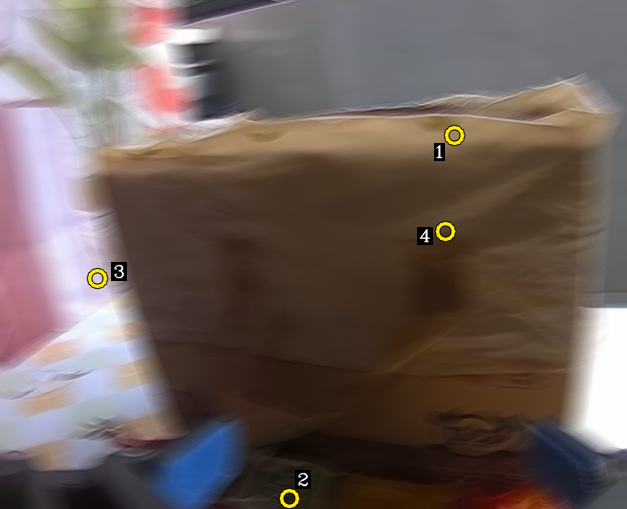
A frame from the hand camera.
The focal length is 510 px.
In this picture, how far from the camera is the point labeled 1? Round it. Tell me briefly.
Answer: Roughly 21 cm from the viewpoint.
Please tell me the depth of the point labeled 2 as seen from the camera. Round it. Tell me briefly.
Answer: Looks like 29 cm.
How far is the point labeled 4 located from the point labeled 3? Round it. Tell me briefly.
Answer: approx 65 cm
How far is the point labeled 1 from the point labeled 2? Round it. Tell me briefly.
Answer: 23 cm
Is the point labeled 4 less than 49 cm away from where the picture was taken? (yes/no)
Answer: yes
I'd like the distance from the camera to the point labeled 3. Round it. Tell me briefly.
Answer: 75 cm from the camera.
